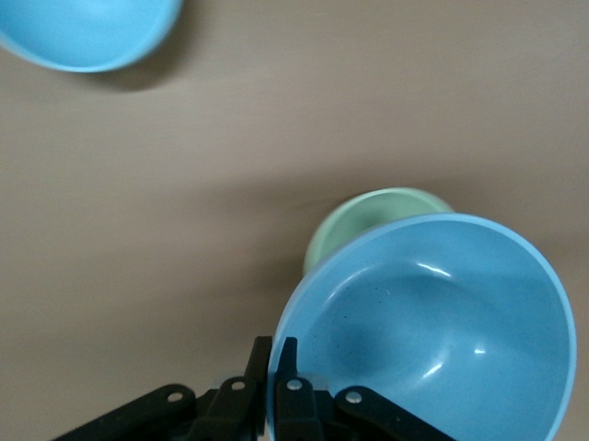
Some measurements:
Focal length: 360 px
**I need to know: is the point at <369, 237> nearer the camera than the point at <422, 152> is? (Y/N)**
Y.

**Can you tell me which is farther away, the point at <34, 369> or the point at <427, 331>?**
The point at <34, 369>.

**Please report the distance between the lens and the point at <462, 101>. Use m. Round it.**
Around 0.32m.

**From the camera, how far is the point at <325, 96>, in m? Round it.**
Around 0.31m.

